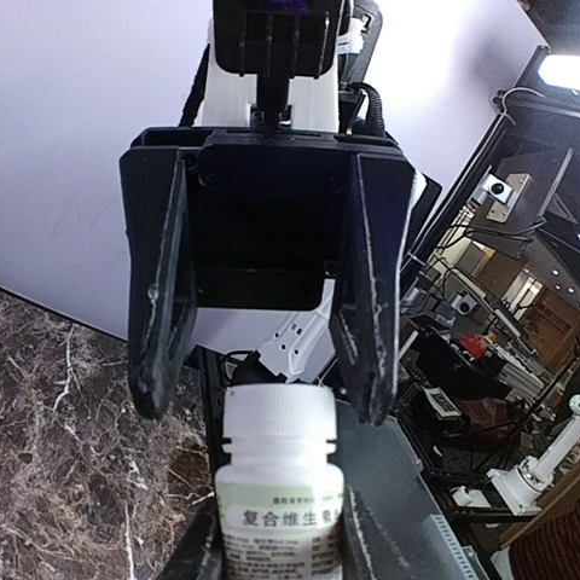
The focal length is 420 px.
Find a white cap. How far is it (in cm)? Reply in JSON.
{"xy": [283, 410], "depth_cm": 8.2}
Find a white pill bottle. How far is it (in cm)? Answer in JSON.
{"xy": [278, 489], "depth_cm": 7.4}
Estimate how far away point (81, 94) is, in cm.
54.7
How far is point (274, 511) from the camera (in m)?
0.074
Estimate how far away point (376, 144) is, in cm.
14.7
